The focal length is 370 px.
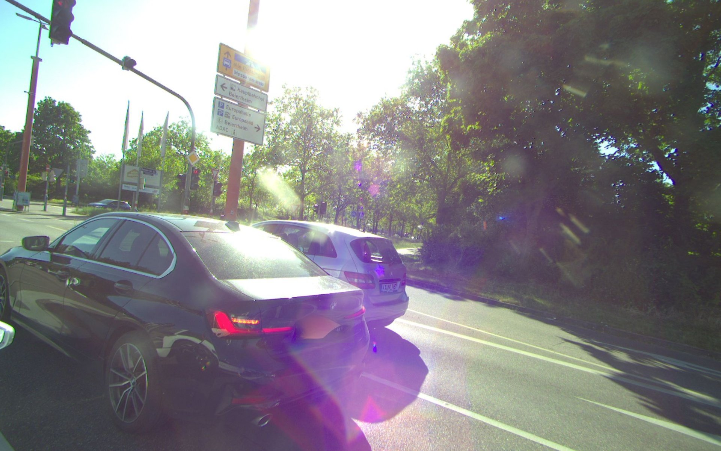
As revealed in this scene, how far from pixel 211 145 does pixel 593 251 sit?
37.2 meters

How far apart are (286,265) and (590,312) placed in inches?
413

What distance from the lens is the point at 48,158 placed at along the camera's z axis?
2014 inches

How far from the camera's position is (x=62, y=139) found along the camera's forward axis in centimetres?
5666

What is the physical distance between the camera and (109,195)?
6131cm

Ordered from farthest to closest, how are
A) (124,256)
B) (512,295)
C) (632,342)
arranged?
1. (512,295)
2. (632,342)
3. (124,256)

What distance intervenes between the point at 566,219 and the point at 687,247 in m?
4.28

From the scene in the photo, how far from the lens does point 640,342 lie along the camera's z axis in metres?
8.39

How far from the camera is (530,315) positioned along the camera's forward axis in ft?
33.7

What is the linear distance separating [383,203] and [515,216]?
60.0 ft

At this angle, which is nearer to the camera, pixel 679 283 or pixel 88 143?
pixel 679 283

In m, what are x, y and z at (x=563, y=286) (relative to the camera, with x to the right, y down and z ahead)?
(6.63, 1.60, 12.19)

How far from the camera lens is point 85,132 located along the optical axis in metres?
57.2

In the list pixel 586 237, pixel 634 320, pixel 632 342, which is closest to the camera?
pixel 632 342

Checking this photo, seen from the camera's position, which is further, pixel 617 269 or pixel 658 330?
pixel 617 269

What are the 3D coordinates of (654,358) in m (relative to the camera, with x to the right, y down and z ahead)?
(5.49, 2.22, 6.96)

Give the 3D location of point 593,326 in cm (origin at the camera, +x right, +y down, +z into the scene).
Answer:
(579, 219, 928)

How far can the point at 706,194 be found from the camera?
9.57 metres

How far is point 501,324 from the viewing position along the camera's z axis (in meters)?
8.17

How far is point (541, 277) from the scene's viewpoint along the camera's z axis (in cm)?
1336

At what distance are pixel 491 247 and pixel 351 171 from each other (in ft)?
67.1

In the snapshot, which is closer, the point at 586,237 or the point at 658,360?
the point at 658,360

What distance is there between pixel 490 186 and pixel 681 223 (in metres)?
7.09
